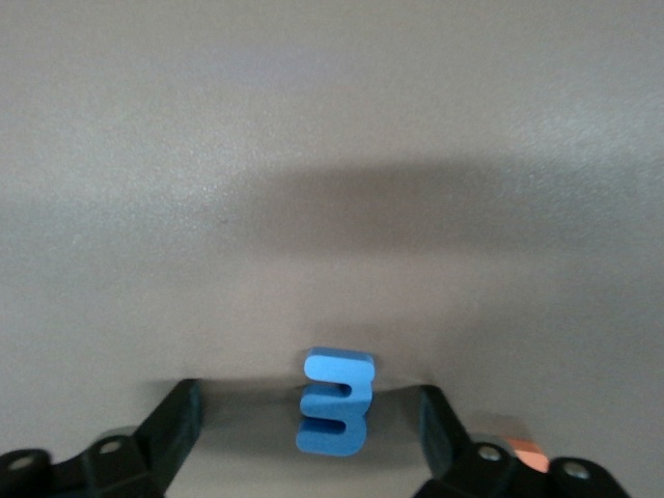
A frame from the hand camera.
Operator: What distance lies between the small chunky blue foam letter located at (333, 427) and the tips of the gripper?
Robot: 2.4 centimeters
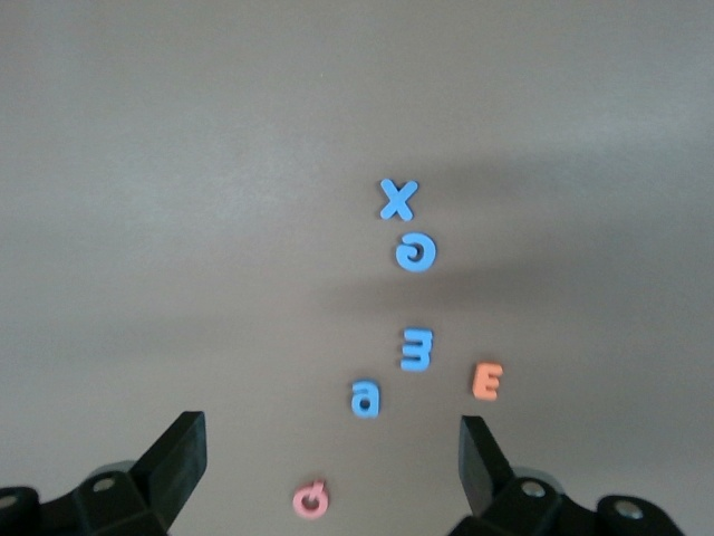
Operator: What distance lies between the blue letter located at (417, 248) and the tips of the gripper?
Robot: 22.8 centimeters
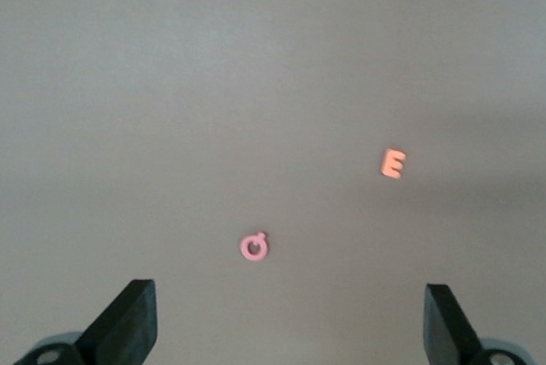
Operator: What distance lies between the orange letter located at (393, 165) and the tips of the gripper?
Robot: 39.0 centimeters
